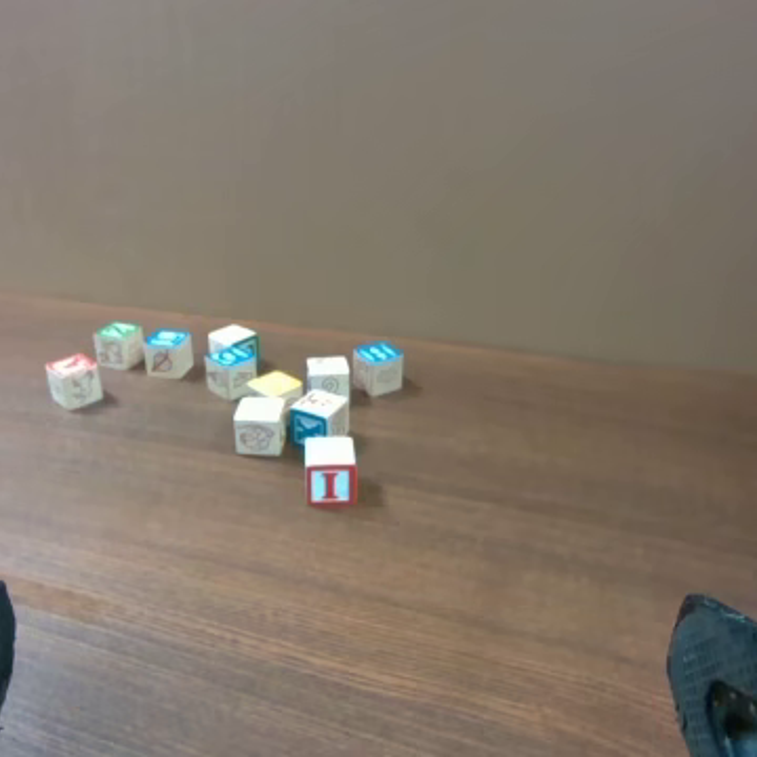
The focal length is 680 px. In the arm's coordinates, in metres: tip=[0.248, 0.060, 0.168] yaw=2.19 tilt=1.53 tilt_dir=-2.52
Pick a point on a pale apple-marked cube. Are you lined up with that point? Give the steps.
Pale apple-marked cube: at (261, 411)
Where the gripper would land if it went straight down: below the picture
Error right in the picture: about -0.056 m
Error up in the picture: about 0.330 m
Picture right, in the arm's axes = (cos(yaw), sin(yaw)) = (cos(2.19), sin(2.19)) = (-0.580, 0.814)
Picture up, in the arm's axes = (-sin(yaw), cos(yaw)) = (-0.814, -0.580)
Move = error right * picture right + error up * picture up = -0.056 * (-0.580, 0.814) + 0.330 * (-0.814, -0.580) = (-0.236, -0.237) m
Goal = tip + move = (0.248, 0.060) + (-0.236, -0.237) = (0.012, -0.177) m
Distance to move = sqrt((-0.236)^2 + (-0.237)^2) = 0.334 m
Lined up (within 0.02 m)? 0.334 >= 0.02, so no
